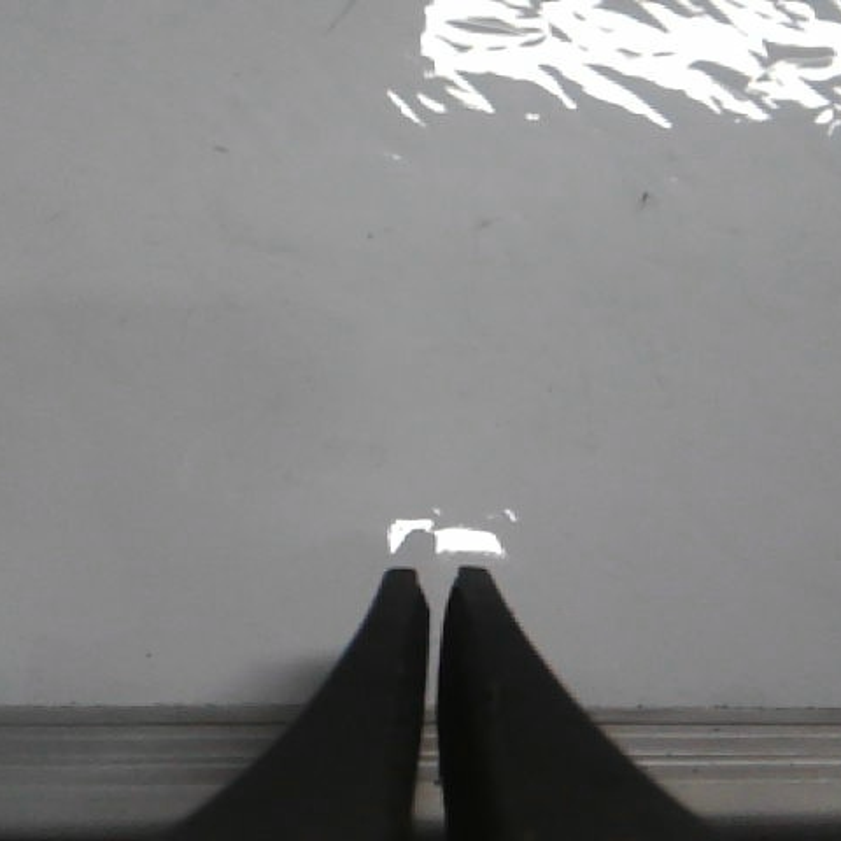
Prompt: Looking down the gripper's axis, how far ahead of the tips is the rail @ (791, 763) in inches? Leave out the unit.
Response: 0.7

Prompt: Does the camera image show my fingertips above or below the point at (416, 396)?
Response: below

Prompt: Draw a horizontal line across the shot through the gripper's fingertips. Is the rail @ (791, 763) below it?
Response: yes

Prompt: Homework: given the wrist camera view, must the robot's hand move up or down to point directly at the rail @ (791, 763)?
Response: down

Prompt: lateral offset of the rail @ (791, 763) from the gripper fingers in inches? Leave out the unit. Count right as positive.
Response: +2.4

